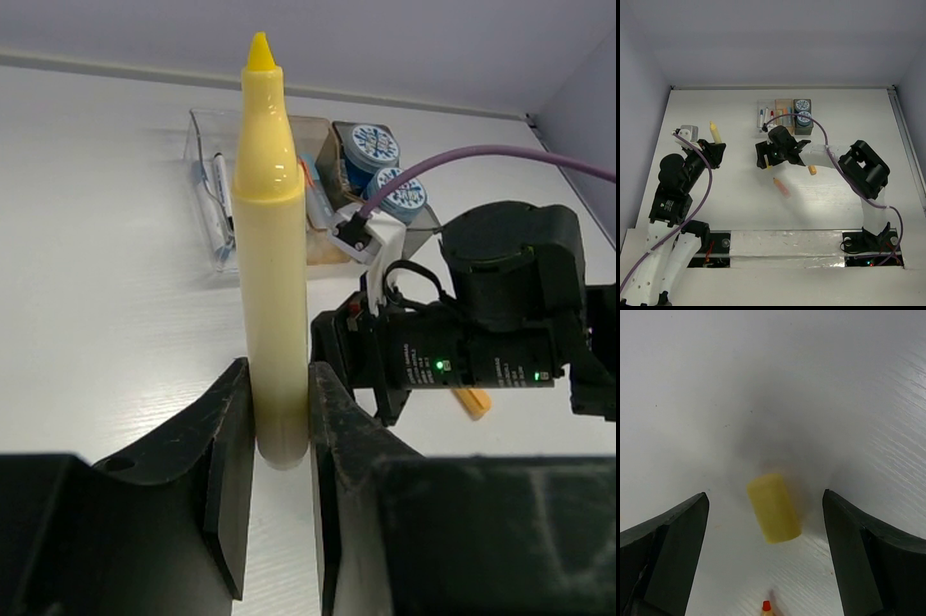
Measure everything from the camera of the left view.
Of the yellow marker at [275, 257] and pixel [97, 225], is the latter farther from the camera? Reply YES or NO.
YES.
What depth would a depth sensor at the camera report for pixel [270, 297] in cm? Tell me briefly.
Around 10.1 cm.
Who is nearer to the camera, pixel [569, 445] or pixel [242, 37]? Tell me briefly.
It's pixel [569, 445].
